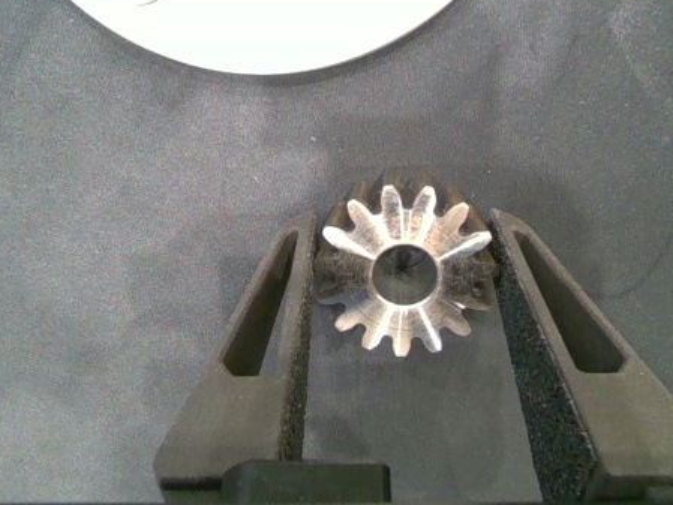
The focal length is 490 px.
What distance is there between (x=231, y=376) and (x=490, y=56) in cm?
9.4

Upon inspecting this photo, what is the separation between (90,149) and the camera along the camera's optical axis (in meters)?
0.135

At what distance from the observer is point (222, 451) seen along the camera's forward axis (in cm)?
6.6

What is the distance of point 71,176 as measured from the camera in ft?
0.453

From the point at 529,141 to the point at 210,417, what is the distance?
98mm

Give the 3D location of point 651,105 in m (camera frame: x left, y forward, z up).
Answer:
(-0.077, 0.115, 0.036)

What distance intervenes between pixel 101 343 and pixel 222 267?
1.96 inches

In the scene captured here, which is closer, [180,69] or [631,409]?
[631,409]

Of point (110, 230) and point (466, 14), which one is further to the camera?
point (110, 230)

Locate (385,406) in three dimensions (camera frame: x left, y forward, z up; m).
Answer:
(-0.016, 0.152, -0.048)

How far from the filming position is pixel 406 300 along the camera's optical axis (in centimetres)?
11.4

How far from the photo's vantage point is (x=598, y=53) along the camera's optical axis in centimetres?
11.3

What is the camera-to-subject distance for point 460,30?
11.5 centimetres

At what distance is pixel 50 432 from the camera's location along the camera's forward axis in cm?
17.0

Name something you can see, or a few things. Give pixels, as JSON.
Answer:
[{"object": "planetary gear", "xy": [405, 271]}]

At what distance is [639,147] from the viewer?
11.8 centimetres

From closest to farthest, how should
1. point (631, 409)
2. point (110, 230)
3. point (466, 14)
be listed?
point (631, 409)
point (466, 14)
point (110, 230)
